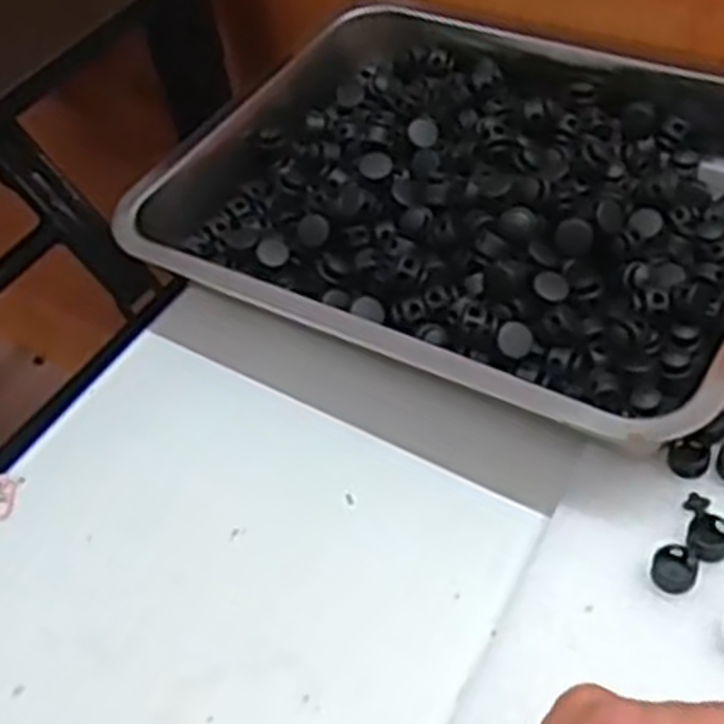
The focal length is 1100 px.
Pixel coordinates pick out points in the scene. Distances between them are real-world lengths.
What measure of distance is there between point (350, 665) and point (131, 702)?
0.085 metres

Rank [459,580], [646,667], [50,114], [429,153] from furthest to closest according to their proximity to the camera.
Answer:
[50,114], [429,153], [459,580], [646,667]

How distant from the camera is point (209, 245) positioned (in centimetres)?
57.1

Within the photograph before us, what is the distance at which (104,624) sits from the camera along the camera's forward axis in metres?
0.455

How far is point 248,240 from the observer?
0.563m

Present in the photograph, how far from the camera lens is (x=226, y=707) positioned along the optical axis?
426mm

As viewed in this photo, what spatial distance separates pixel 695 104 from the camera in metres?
0.572

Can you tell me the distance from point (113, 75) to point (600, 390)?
2.392 ft

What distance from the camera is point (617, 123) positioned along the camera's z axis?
1.880ft

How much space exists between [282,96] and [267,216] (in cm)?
9.1

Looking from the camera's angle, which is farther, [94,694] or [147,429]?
[147,429]

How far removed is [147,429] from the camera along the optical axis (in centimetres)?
51.0

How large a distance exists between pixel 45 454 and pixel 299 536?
13.4cm

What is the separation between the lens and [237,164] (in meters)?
0.600

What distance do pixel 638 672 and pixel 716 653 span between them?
0.029 m

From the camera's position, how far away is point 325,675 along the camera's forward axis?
428 mm

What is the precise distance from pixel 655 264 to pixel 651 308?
3.8cm

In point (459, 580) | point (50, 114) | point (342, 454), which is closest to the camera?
point (459, 580)

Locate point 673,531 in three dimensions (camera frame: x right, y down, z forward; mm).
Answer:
(124, 67, 433)

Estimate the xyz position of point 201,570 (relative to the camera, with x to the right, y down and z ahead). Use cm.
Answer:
(-6.7, 8.7, 46.7)

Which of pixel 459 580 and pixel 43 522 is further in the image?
pixel 43 522

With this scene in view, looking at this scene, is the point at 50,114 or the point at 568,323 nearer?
the point at 568,323

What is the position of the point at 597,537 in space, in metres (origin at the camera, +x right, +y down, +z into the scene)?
(0.095, 0.071, 0.441)
